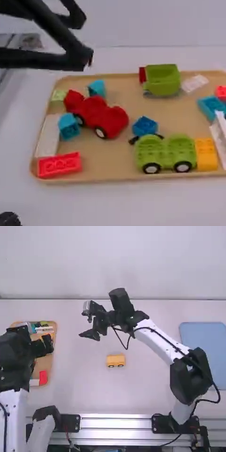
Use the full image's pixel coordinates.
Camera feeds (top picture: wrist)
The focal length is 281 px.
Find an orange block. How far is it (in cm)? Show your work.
Pixel: (207, 155)
Endpoints: (195, 155), (217, 153)
Size in pixels = √((217 - 195)² + (155 - 153)²) = 22 px
True size ≈ 3.4 cm
Distance = focal length · true size / size in pixels = 281 · 3.4 / 22 = 43.4 cm
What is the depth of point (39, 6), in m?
0.153
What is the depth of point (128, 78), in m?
0.612
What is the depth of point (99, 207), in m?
0.400
